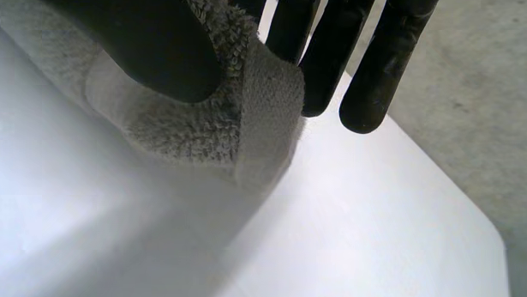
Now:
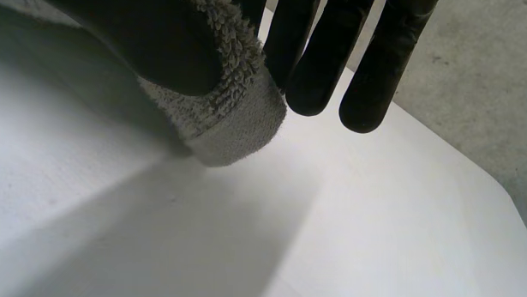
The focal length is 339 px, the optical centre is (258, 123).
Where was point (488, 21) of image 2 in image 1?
[514, 80]
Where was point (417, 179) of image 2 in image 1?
[406, 228]
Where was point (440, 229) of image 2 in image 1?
[412, 279]
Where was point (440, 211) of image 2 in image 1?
[419, 261]
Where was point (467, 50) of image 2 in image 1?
[489, 103]
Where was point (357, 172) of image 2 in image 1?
[349, 222]
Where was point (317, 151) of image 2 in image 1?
[317, 201]
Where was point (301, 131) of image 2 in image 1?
[307, 180]
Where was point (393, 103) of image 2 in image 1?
[409, 139]
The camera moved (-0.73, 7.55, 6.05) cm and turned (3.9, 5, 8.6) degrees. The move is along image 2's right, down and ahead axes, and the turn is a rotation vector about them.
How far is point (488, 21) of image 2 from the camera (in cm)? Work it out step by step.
Match in image 1: (514, 80)
Lens distortion: small
Without the rotation = (514, 80) rotated by (-3.9, -5, -8.6) degrees = (461, 72)
Parallax in y = 72 - 21 = 51 px
Pixels from centre = 72 - 123 = -51 px
Depth = (focal length * move down - pixels from centre * move ahead) / parallax = (339 * 7.55 - (-51) * 6.05) / 51 = (2559.45 - (-308.55)) / 51 = 2868 / 51 = 56.2 cm
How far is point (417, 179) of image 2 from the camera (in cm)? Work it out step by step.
Match in image 1: (406, 228)
Lens distortion: small
Without the rotation = (406, 228) rotated by (-3.9, -5, -8.6) degrees = (390, 228)
Parallax in y = 228 - 179 = 49 px
Pixels from centre = 228 - 123 = 105 px
Depth = (focal length * move down - pixels from centre * move ahead) / parallax = (339 * 7.55 - 105 * 6.05) / 49 = (2559.45 - 635.25) / 49 = 1924.2 / 49 = 39.3 cm
